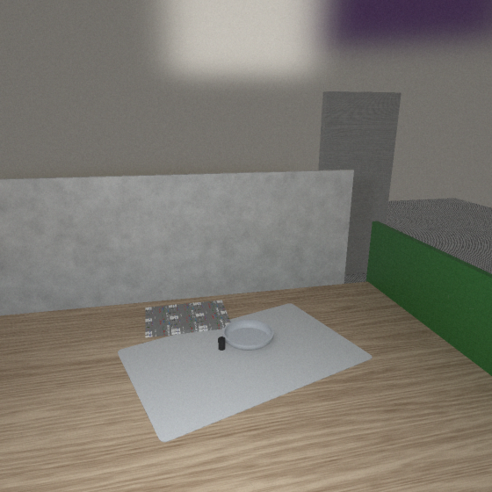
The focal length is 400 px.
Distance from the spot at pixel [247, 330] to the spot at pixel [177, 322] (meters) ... 0.189
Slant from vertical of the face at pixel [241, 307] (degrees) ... 90
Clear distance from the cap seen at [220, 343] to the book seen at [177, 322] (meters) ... 0.084
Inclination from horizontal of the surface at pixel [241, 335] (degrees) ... 0
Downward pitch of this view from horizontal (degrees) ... 18
